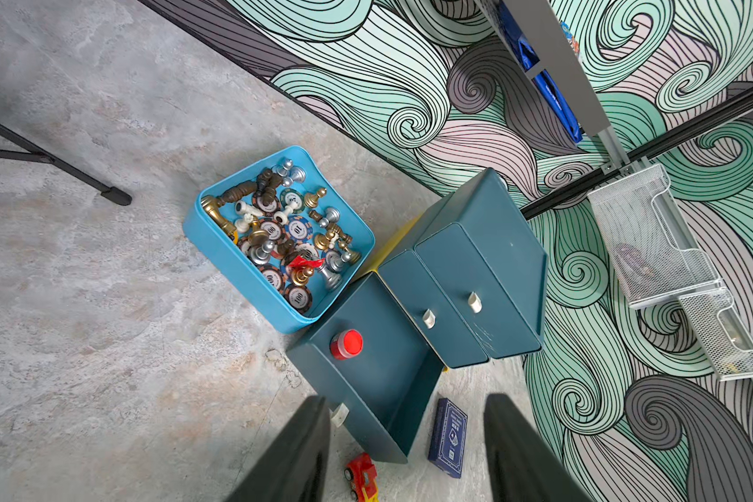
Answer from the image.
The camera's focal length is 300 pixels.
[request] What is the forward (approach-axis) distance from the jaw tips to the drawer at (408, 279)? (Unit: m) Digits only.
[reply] 0.281
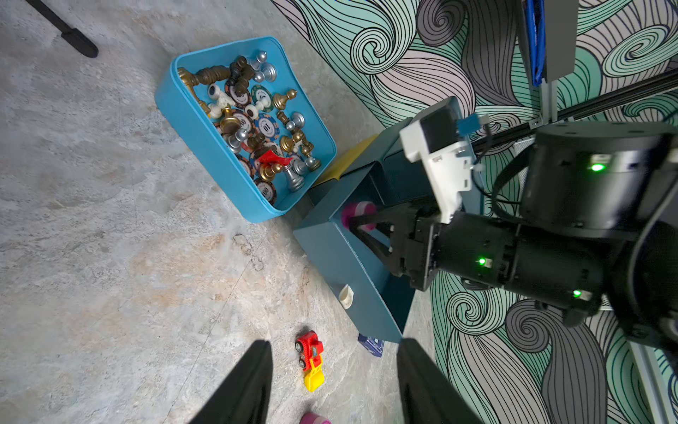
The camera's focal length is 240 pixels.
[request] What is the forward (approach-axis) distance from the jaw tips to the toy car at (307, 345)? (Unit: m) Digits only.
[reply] 0.158
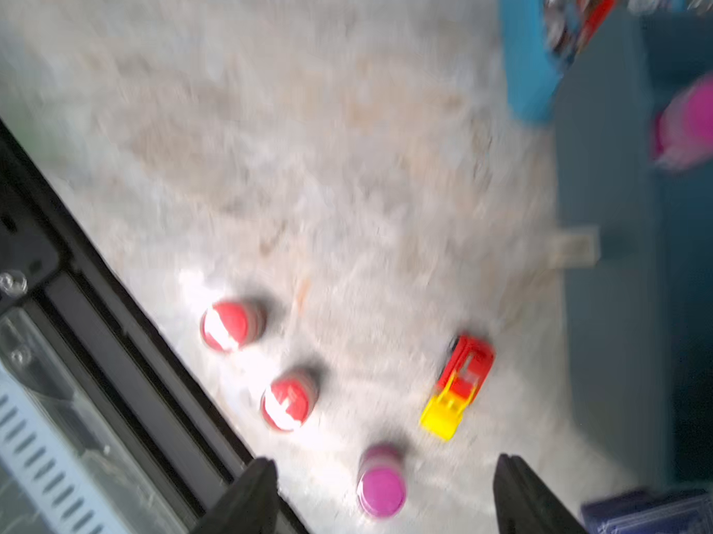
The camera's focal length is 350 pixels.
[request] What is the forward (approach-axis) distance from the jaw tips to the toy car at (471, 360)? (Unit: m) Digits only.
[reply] 0.131
